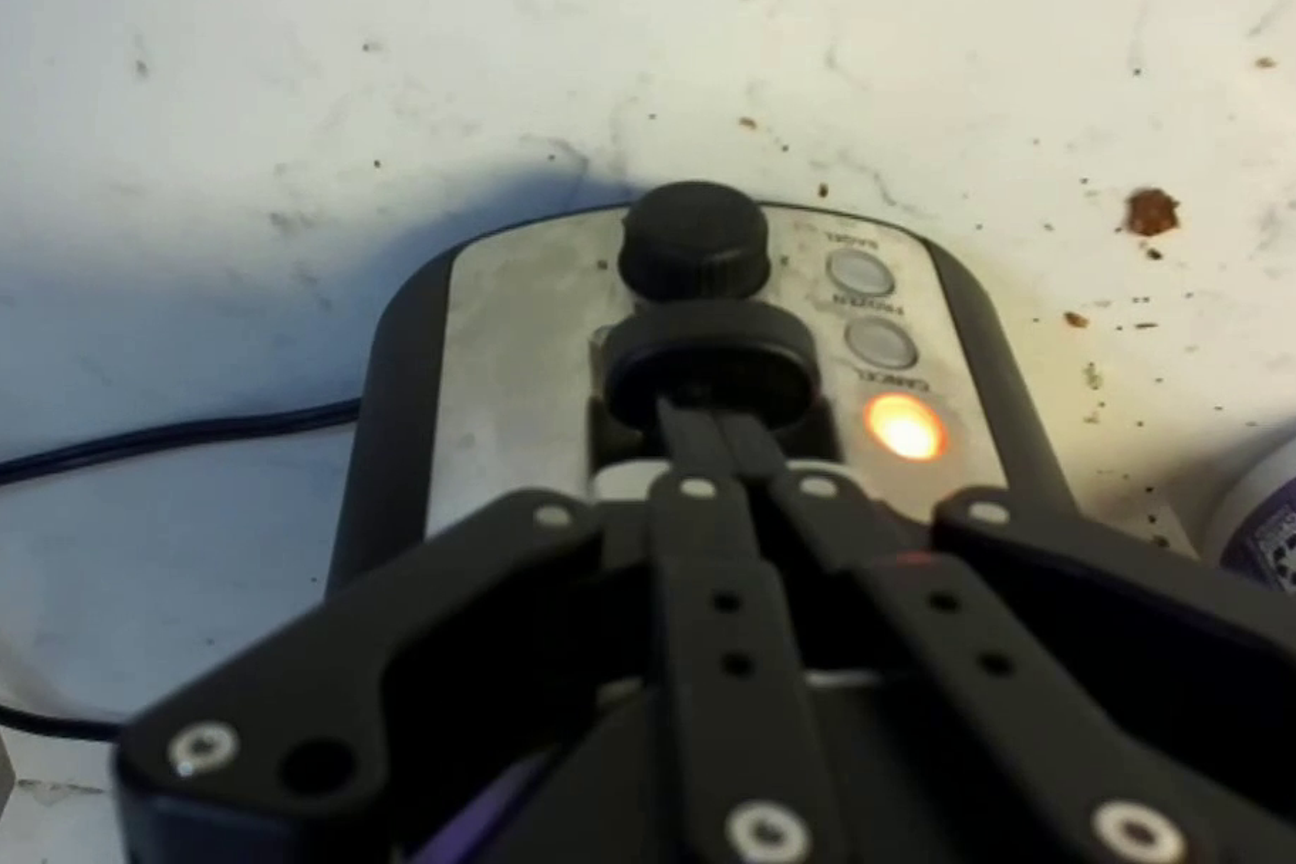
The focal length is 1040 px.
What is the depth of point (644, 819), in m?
0.08
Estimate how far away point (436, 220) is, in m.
0.25
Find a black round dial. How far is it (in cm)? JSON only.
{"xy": [694, 243], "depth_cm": 18.7}
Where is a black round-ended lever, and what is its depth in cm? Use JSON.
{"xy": [711, 327], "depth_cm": 17.4}
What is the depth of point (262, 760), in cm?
8.5
